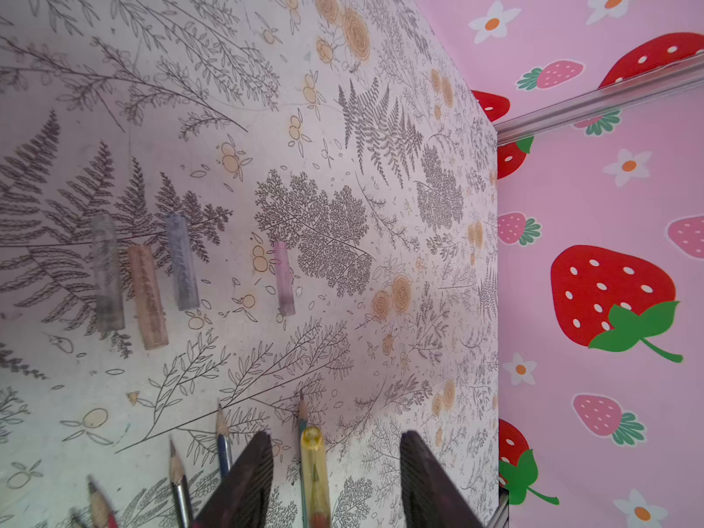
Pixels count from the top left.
depth of pixel (258, 233)
Report lengths in cm.
=> Approximately 18.7 cm
Depth to pixel (565, 266), please. Report lengths in cm.
=> Approximately 58.0 cm
Is it the case that pixel (309, 76) lies farther from the camera than pixel (153, 133)? (yes/no)
=> Yes
Please report the distance between the lens and pixel (387, 119). Report lengths in cm.
=> Approximately 31.2 cm
